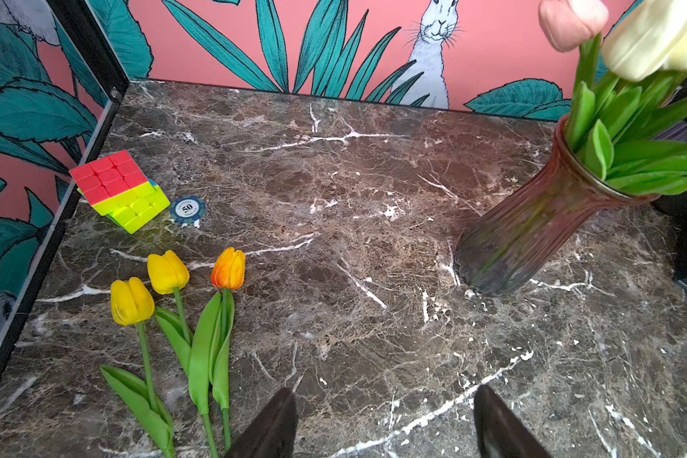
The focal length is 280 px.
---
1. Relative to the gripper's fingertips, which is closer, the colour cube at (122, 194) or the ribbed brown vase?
The ribbed brown vase
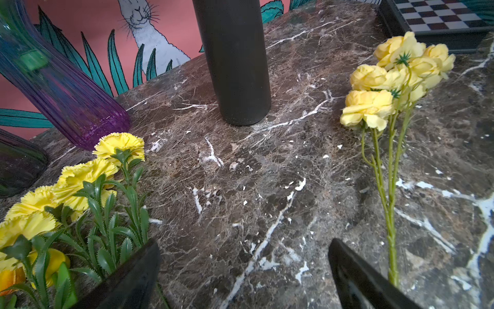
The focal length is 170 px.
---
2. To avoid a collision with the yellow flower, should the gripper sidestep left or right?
Right
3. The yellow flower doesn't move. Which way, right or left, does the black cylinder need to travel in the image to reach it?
Left
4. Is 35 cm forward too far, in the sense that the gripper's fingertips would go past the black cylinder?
Yes
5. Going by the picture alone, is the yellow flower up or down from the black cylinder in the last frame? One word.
Down
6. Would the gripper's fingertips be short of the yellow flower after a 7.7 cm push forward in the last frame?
Yes
